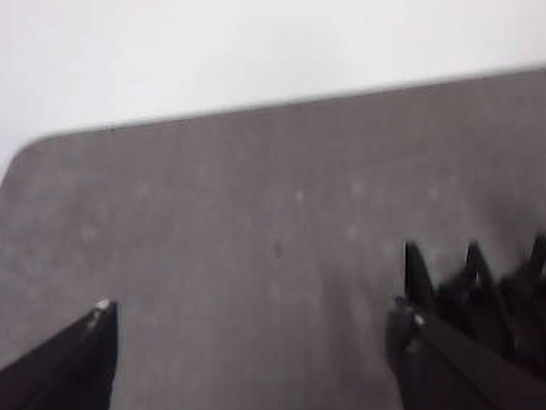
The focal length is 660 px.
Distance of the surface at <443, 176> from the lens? Roughly 0.736m
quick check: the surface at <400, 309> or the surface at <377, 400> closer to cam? The surface at <400, 309>
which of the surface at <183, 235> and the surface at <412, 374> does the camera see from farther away The surface at <183, 235>
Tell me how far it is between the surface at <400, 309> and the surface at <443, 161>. Roughly 0.652m
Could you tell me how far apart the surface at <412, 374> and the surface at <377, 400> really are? Roughly 0.442m
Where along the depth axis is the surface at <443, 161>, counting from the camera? Roughly 0.753m
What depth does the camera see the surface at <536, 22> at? Roughly 0.849m
